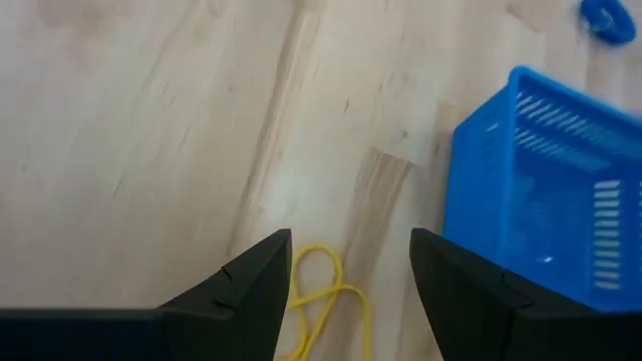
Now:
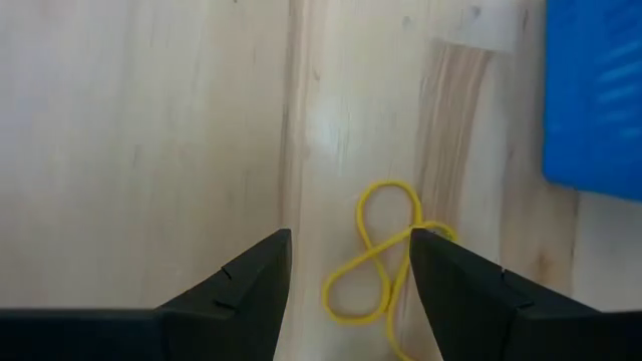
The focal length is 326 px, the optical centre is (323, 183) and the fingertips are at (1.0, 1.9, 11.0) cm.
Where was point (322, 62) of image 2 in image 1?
[286, 145]
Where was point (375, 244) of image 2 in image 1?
[302, 296]
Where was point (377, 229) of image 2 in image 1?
[305, 284]
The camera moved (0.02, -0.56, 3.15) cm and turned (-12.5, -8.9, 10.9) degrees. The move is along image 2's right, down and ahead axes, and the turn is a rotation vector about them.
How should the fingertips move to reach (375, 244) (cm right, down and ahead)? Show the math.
Match in image 1: (302, 296)
Lens distortion: small
Corrected for the turn = (302, 296) rotated by (12.5, 8.9, -10.9) degrees = (367, 219)
Parallax in y = 219 - 244 = -25 px
Pixels from centre = 219 - 183 = 36 px
Depth = (focal length · move down - pixels from centre · move ahead) / parallax = (326 · (-0.56) - 36 · 3.15) / (-25) = (-182.56 - 113.4) / (-25) = -295.96 / (-25) = 11.8 cm
Right of the camera = (x - centre x) · depth / focal length = (375 - 323) · 11.8 / 326 = 1.9 cm
Down from the camera = (y - centre y) · depth / focal length = (244 - 183) · 11.8 / 326 = 2.2 cm
Offset = (right, down, depth) - fingertips = (1.9, 2.2, 11.8) - (1.0, 1.9, 11.0) = (0.9, 0.3, 0.8) cm
Between the fingers? maybe
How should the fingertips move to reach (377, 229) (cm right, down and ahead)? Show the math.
Match in image 1: (305, 284)
Lens distortion: small
Corrected for the turn = (305, 284) rotated by (12.5, 8.9, -10.9) degrees = (368, 207)
Parallax in y = 207 - 229 = -22 px
Pixels from centre = 207 - 183 = 24 px
Depth = (focal length · move down - pixels from centre · move ahead) / parallax = (326 · (-0.56) - 24 · 3.15) / (-22) = (-182.56 - 75.6) / (-22) = -258.16 / (-22) = 11.7 cm
Right of the camera = (x - centre x) · depth / focal length = (377 - 323) · 11.7 / 326 = 1.9 cm
Down from the camera = (y - centre y) · depth / focal length = (229 - 183) · 11.7 / 326 = 1.7 cm
Offset = (right, down, depth) - fingertips = (1.9, 1.7, 11.7) - (1.0, 1.9, 11.0) = (0.9, -0.2, 0.7) cm
Between the fingers? maybe
